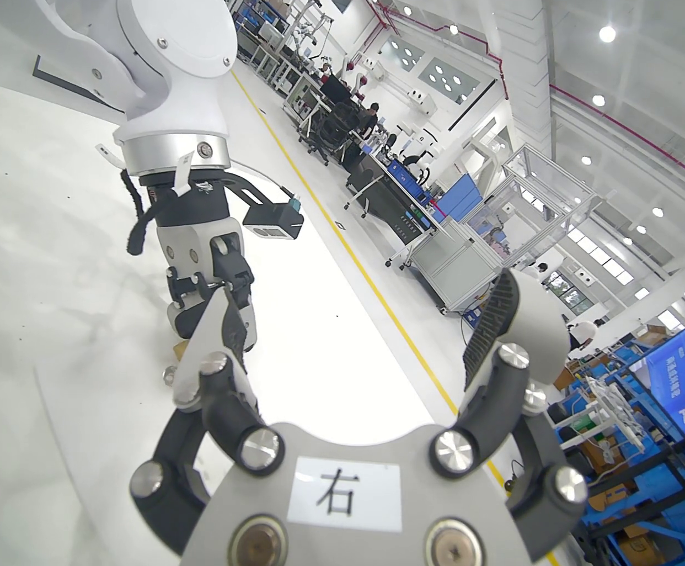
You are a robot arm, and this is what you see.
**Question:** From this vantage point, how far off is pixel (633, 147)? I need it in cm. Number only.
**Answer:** 333.9

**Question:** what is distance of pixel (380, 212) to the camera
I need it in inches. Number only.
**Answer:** 131.6

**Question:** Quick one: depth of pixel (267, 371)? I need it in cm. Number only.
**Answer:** 32.1

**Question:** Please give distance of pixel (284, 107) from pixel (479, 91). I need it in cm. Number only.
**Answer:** 422.3

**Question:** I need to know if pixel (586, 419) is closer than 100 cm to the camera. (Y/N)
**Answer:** N

